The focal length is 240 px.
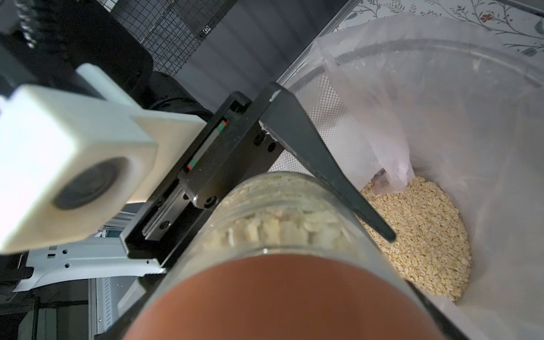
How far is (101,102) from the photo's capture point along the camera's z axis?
0.07 m

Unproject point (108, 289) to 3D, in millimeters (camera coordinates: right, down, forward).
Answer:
(-507, 345, 814)

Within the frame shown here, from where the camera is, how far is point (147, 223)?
137mm

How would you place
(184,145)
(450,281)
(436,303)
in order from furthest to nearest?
(450,281), (436,303), (184,145)

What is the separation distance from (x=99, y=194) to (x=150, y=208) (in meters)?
0.06

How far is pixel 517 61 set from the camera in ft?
0.44

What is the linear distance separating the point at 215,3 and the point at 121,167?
40.4cm

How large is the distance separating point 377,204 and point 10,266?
518 millimetres

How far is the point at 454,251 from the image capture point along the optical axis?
33.0 cm

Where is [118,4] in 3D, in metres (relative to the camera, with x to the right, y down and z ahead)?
(-0.271, -0.275, 0.434)

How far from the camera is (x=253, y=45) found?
0.60 m

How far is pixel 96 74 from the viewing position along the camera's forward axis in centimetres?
8.6

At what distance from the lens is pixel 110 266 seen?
0.42 m

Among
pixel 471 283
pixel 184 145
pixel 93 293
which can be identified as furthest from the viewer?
pixel 93 293

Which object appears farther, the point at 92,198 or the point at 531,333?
the point at 531,333

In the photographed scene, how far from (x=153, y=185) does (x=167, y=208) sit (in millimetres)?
14

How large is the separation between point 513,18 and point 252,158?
1.765 feet

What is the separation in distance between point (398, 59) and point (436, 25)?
32 mm

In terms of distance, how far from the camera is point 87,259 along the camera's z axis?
40.7 centimetres

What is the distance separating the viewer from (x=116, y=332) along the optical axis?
0.243 feet

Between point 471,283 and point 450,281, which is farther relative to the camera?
point 450,281

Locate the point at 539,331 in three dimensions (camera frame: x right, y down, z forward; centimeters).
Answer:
(15.0, 8.4, 13.2)

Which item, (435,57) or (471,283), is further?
(471,283)
